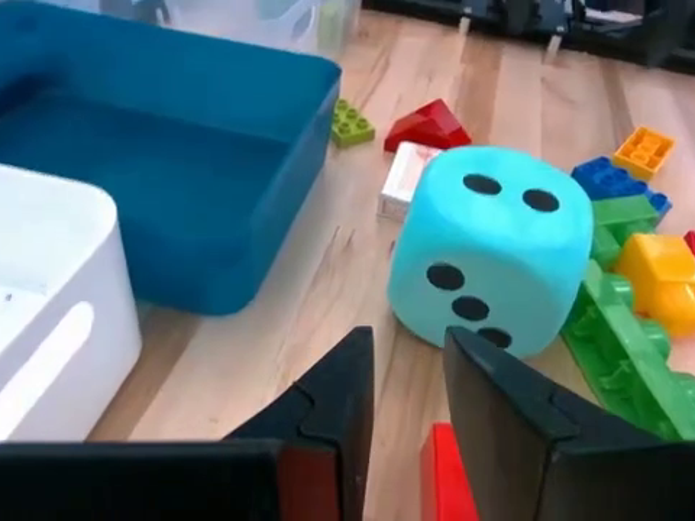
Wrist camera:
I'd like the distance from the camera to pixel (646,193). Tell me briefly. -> Roughly 31.7cm from the viewpoint.
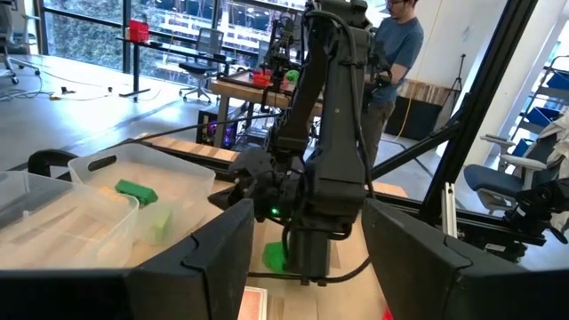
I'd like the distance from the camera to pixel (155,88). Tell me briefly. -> Roughly 459.7cm from the viewpoint.
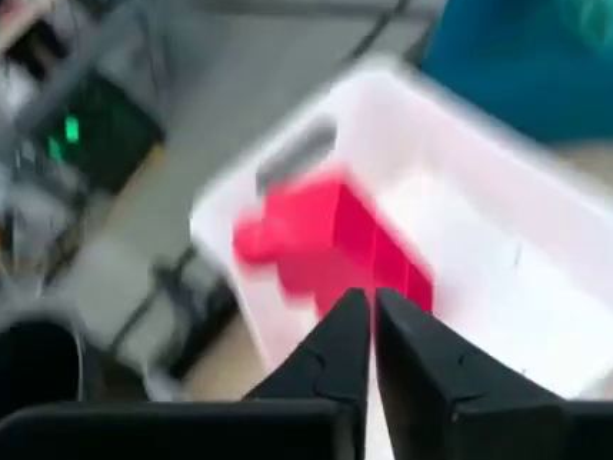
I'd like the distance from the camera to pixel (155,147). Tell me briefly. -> Roughly 267.7cm from the viewpoint.
